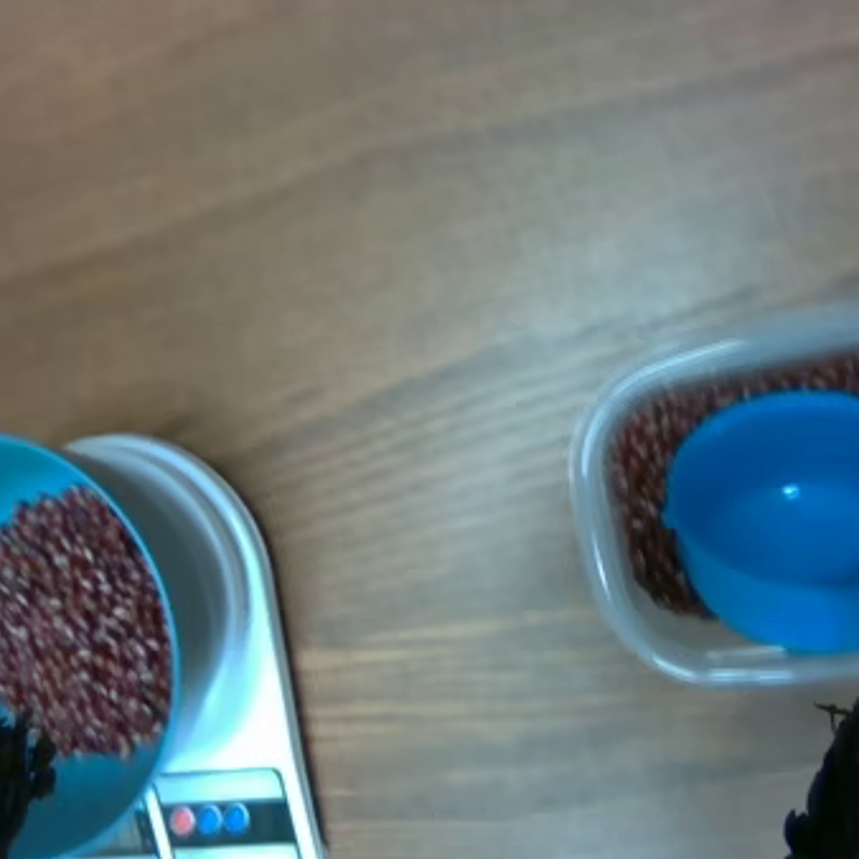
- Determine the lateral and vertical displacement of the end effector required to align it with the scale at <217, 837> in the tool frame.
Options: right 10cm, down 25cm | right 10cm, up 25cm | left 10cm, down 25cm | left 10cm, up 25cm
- left 10cm, down 25cm
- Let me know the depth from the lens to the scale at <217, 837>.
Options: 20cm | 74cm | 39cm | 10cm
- 39cm
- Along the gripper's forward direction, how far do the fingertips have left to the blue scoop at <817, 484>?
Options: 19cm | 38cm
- 19cm
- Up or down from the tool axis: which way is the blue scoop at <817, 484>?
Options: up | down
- down
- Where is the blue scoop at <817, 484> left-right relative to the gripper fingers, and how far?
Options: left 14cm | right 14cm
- right 14cm
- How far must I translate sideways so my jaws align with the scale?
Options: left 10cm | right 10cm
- left 10cm
